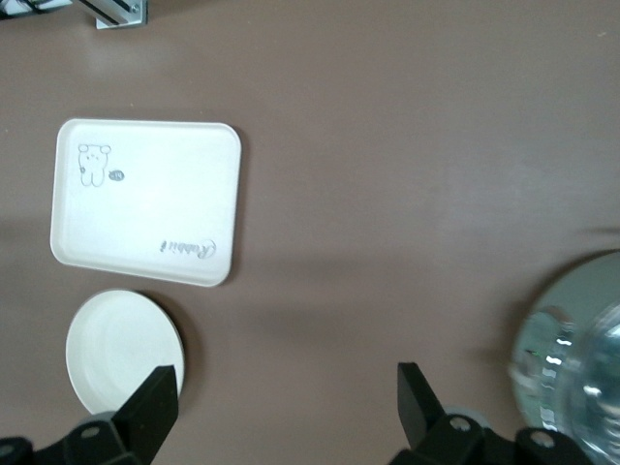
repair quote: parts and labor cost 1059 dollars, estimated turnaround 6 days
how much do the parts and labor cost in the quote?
the parts and labor cost 1059 dollars.
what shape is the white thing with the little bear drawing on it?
a rectangle with rounded corners
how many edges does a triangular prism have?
nine edges
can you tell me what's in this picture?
a brownish surface seen from above with a white tray, a small white dish, a pale green round item with something clear and shiny on it, and black gripper parts along the bottom edge.
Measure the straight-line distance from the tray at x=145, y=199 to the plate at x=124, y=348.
Roughly 22.3 cm in a straight line.
